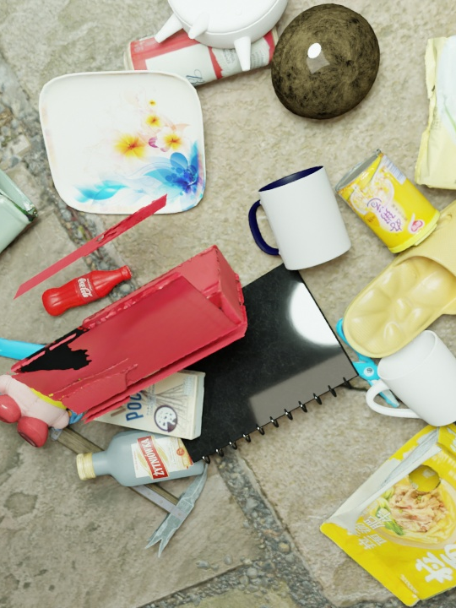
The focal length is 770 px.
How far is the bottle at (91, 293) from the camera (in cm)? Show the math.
Endpoints: (43, 306), (130, 270)
Physical size: about 12.0 cm
Apparent size = sqrt((130 - 43)^2 + (306 - 270)^2) = 94 px
Distance = focal length * physical size / apparent size = 770 * 12.0 / 94 = 98.3 cm
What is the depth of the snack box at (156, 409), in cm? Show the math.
Endpoints: (95, 418), (200, 435)
Physical size: about 13.5 cm
Apparent size = sqrt((200 - 95)^2 + (435 - 418)^2) = 106 px
Distance = focal length * physical size / apparent size = 770 * 13.5 / 106 = 98.1 cm
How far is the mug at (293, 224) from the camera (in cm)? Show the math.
Endpoints: (282, 177), (312, 267)
Physical size: about 11.0 cm
Apparent size = sqrt((312 - 282)^2 + (267 - 177)^2) = 95 px
Distance = focal length * physical size / apparent size = 770 * 11.0 / 95 = 89.2 cm
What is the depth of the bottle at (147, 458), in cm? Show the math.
Endpoints: (77, 468), (186, 448)
Physical size: about 14.6 cm
Apparent size = sqrt((186 - 77)^2 + (468 - 448)^2) = 111 px
Distance = focal length * physical size / apparent size = 770 * 14.6 / 111 = 101.3 cm
